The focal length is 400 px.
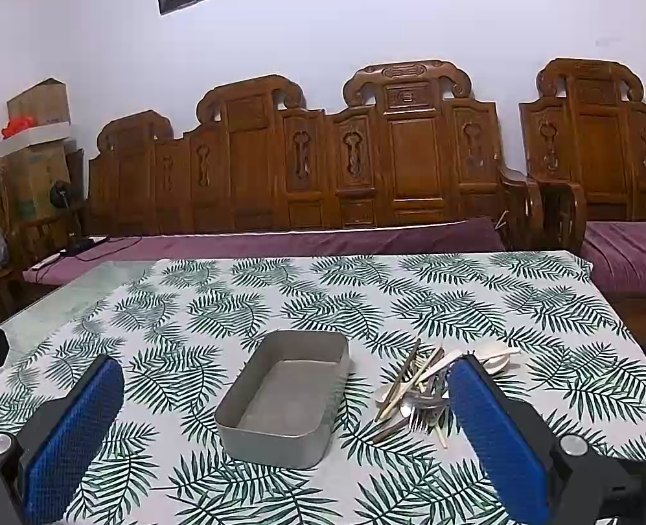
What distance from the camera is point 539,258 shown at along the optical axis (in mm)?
830

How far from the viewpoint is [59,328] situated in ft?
2.46

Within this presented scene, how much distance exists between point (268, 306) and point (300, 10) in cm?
137.9

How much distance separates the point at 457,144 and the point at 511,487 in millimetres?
1560

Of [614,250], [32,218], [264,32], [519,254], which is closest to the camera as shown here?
[519,254]

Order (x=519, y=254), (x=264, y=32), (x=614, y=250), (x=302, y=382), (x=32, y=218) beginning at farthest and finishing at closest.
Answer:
(x=32, y=218) > (x=264, y=32) > (x=614, y=250) > (x=519, y=254) > (x=302, y=382)

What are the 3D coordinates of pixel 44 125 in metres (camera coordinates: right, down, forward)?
(-1.618, -0.803, 1.819)

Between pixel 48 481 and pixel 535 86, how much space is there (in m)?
1.76

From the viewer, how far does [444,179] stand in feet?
4.91

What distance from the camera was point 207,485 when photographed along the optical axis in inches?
14.72

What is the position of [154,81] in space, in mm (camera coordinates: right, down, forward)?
(-860, -943, 1786)

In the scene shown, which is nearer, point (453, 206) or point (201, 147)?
point (453, 206)

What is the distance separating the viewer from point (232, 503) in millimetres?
352

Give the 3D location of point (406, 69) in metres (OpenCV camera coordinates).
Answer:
(0.353, -0.773, 1.461)

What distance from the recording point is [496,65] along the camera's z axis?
1367mm

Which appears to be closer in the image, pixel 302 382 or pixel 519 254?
pixel 302 382

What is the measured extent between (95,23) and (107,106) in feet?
1.77

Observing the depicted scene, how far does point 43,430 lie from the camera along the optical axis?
0.230 feet

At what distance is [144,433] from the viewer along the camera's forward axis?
17.86 inches

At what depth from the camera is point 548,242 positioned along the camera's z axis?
1.07 metres

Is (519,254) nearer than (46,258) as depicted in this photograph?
Yes

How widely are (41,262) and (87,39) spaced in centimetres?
134.1

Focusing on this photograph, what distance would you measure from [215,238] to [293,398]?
129.9 centimetres
